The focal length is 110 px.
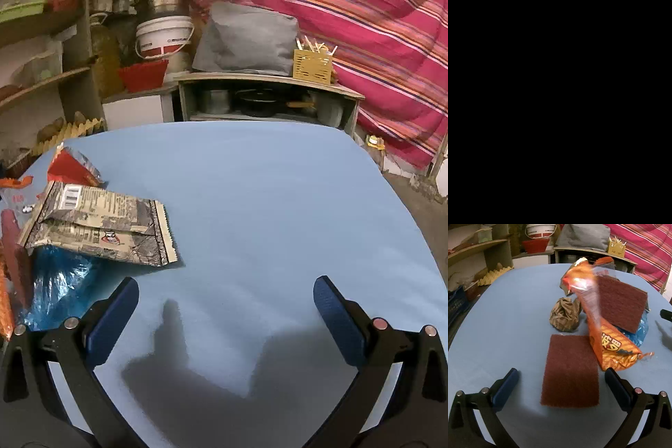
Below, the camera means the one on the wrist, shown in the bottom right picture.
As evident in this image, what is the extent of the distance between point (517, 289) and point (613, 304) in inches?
9.15

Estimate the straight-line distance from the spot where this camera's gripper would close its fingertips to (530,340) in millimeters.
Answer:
55

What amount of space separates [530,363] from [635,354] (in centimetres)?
12.8

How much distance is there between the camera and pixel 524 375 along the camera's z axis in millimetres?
115

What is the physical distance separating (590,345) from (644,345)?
0.333 ft

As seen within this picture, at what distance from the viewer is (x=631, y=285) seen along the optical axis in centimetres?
11.1

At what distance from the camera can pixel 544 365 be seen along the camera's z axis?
12.2 centimetres

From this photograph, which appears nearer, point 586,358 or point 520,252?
point 586,358

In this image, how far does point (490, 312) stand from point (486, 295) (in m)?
0.115

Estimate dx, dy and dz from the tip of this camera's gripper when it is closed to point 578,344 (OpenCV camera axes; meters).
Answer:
(0.022, -0.026, 0.001)

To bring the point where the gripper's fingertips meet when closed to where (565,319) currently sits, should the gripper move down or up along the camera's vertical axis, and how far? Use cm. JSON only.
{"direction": "up", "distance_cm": 5.8}

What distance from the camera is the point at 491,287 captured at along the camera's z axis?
0.283m

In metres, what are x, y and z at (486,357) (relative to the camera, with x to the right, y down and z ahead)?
(-0.109, 0.032, 0.128)

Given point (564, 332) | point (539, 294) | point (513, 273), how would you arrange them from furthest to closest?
point (513, 273)
point (539, 294)
point (564, 332)

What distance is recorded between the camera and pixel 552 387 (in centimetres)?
10.0

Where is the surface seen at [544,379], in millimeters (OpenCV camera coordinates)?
(-17, 47, 106)

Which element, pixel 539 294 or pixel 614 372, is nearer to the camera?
pixel 614 372

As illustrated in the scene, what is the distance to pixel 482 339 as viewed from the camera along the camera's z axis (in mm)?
149

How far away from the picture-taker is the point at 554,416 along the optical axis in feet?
0.280

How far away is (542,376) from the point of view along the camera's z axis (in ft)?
0.374

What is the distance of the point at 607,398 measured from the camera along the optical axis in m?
0.095

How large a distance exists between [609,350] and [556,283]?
223 millimetres

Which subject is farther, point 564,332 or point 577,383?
point 564,332

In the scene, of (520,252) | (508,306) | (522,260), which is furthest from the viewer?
(520,252)

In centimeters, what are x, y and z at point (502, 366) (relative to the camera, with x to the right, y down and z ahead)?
(-7.5, 4.0, 12.0)

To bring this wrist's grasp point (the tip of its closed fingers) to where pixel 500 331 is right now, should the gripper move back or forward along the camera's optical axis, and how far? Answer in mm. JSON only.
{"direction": "forward", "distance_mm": 28}

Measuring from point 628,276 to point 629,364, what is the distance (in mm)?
452
